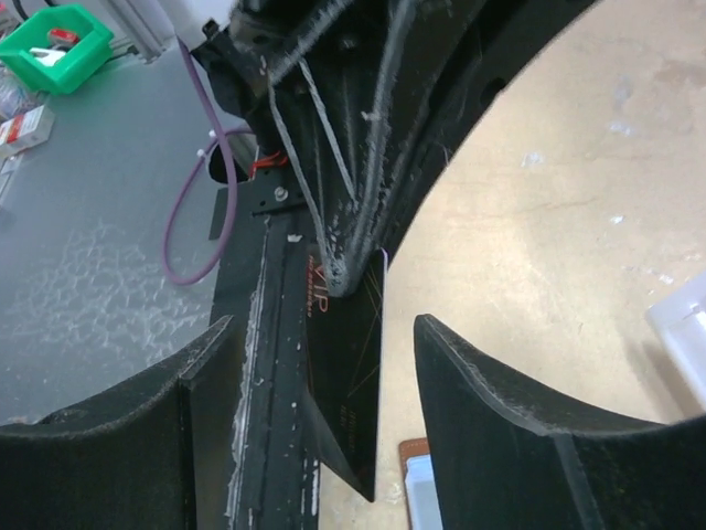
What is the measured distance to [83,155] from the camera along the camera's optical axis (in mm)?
643

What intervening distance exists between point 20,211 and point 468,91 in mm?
697

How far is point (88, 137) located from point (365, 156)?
0.658m

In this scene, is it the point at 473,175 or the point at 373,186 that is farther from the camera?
the point at 473,175

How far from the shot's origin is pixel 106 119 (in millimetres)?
670

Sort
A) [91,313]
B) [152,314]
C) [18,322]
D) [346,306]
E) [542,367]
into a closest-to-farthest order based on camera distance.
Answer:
1. [346,306]
2. [542,367]
3. [152,314]
4. [91,313]
5. [18,322]

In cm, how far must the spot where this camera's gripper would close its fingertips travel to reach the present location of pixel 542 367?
22.1

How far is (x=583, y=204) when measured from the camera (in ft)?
1.205

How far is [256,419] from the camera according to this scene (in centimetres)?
36.3

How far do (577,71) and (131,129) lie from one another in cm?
53.5

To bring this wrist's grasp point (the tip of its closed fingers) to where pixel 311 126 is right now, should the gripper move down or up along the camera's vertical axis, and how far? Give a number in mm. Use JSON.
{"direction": "up", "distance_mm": 65}

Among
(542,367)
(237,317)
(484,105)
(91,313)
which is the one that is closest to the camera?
(484,105)

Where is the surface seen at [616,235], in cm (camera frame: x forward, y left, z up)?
(34.7, -18.6, 2.1)

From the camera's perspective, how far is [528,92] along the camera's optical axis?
1.447 ft

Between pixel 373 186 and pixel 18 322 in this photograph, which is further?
pixel 18 322

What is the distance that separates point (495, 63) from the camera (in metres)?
0.135

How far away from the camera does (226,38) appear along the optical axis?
1.222ft

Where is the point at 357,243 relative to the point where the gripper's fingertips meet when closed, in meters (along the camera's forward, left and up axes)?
(0.006, -0.010, 0.025)

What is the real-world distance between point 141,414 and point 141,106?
2.240 ft

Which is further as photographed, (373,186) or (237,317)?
(237,317)

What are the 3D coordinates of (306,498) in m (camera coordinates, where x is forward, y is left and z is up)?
(0.324, 0.032, -0.160)

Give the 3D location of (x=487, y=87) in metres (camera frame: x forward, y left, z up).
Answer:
(0.140, -0.038, 0.051)

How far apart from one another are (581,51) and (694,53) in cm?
8.5

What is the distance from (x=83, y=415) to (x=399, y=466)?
281mm

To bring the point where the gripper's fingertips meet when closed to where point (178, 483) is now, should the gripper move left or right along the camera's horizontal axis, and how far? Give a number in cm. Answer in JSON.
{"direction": "left", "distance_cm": 2.3}

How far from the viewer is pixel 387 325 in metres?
0.372

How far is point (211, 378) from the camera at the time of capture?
0.344 ft
